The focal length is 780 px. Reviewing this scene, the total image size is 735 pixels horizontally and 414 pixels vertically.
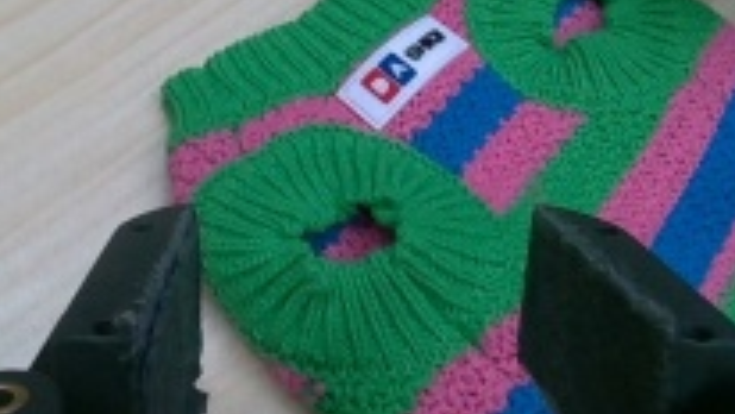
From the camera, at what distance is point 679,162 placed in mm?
197

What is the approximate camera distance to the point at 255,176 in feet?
0.548

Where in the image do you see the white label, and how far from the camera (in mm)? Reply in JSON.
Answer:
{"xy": [401, 69], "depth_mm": 191}

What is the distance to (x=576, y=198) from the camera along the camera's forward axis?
18.7 cm

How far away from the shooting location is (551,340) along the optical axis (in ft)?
0.322

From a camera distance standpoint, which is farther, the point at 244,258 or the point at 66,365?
the point at 244,258

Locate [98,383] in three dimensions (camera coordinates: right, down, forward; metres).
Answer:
(-0.025, 0.017, 0.070)

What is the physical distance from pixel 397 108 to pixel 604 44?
0.209 ft

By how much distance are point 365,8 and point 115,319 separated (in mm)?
144

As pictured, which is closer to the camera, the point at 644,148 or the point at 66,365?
the point at 66,365

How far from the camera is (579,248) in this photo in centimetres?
9.3

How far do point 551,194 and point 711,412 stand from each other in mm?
113

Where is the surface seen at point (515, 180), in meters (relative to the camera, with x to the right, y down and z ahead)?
(0.034, -0.006, 0.185)

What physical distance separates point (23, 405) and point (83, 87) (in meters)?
0.131

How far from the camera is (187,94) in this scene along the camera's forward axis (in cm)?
17.8

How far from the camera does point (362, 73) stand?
189 millimetres

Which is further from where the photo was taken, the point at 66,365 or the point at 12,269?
the point at 12,269

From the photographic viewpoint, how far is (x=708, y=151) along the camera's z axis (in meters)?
0.199
